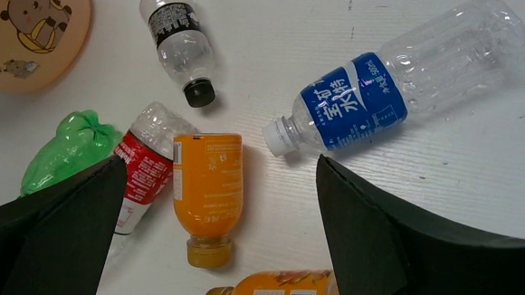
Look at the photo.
1. To push the blue-labelled bottle at (x=463, y=52) away from the white cap at (x=276, y=137), should I put my hand on the left or right side of the blue-labelled bottle at (x=463, y=52), as seen from the camera?
left
2. If one sentence says the blue-labelled bottle at (x=463, y=52) is not left of centre and another says the blue-labelled bottle at (x=463, y=52) is not right of centre, which sentence is correct, the second or the first?
the first
